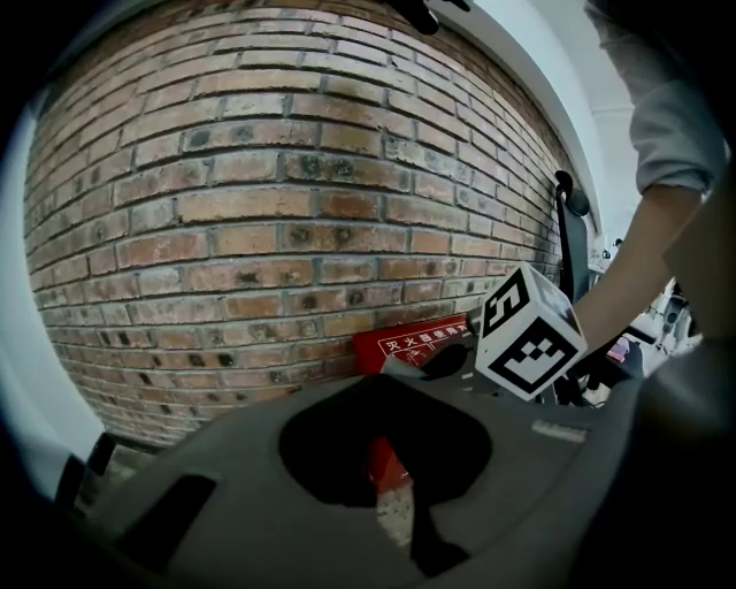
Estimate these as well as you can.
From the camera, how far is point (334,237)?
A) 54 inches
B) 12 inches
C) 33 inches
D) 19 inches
B) 12 inches
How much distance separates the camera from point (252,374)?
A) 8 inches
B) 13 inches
B) 13 inches
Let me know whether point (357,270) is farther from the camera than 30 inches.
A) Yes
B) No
B) No
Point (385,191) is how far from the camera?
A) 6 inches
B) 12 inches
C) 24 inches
B) 12 inches
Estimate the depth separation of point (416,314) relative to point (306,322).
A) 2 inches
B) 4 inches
B) 4 inches
